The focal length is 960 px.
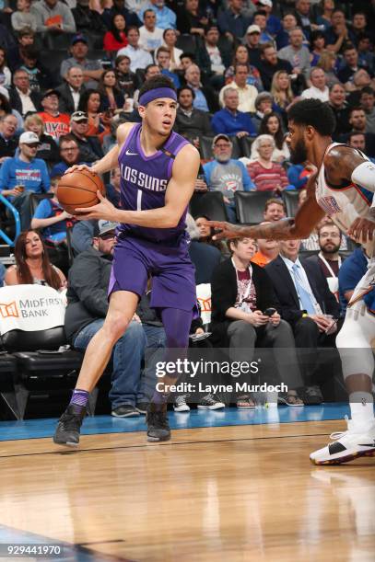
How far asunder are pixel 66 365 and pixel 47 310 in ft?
1.75

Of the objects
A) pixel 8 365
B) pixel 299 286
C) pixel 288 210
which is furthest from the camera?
pixel 288 210

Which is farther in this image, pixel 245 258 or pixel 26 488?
pixel 245 258

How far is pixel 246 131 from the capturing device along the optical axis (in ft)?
42.7

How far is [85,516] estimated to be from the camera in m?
3.73

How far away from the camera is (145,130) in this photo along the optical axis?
231 inches

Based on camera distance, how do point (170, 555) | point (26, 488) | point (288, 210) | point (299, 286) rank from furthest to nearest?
point (288, 210), point (299, 286), point (26, 488), point (170, 555)

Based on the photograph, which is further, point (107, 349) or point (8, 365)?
point (8, 365)

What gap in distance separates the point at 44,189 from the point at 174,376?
4.66m

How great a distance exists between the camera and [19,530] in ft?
11.5

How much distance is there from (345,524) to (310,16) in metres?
15.2

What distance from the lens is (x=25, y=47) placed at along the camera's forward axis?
491 inches

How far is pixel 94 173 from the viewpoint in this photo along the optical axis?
5.72 metres

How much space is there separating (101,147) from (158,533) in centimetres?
828

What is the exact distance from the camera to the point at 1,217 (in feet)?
31.8

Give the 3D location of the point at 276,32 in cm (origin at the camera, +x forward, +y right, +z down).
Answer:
(1645, 152, -424)

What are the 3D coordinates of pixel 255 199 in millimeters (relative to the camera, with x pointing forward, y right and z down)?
(10664, 754, -907)

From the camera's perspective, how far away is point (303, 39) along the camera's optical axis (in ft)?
53.3

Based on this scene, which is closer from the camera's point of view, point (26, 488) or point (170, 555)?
point (170, 555)

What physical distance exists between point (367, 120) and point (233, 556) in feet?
40.5

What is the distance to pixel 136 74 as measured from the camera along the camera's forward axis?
13033 mm

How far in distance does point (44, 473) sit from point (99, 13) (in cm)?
1079

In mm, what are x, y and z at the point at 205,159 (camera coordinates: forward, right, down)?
(11969, 217, -1509)
